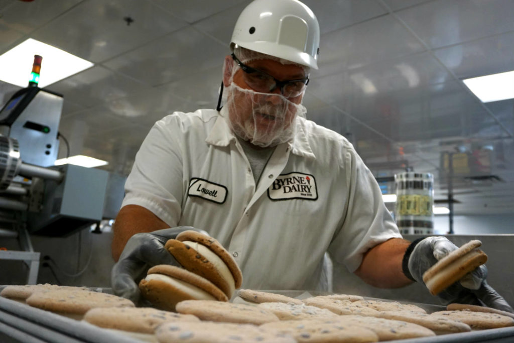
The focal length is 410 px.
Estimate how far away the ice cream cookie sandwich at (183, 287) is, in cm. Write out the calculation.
Edge pixels: (141, 280), (227, 301)
Real span ≈ 18.3 cm
Span in the image = √((227 − 141)² + (301 − 280)²) = 89 px
Distance from the camera = focal length × real span / span in the image = 410 × 18.3 / 89 = 84.3 cm
